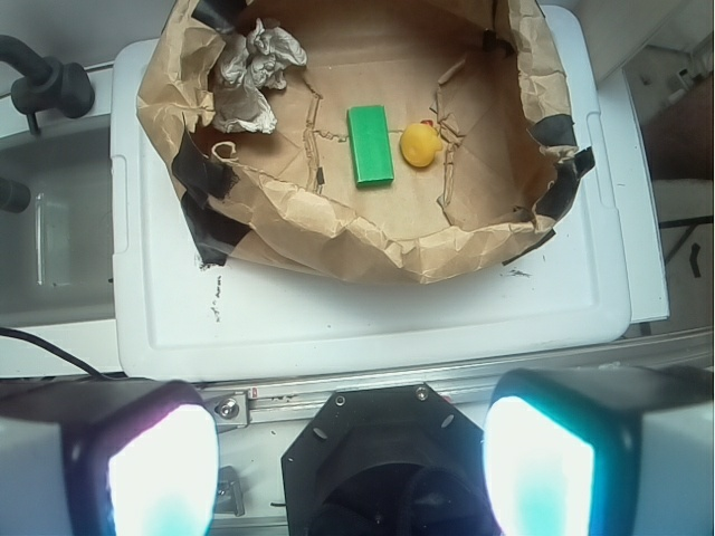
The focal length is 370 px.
* **pixel 373,154 depth:** 28.4 cm
* **far object pixel 466,146 vs pixel 330,221:** Pixel 466,146
* **camera-nearest of pixel 373,65 and pixel 170,54:** Pixel 170,54
* **pixel 384,189 camera range:** 29.0 cm
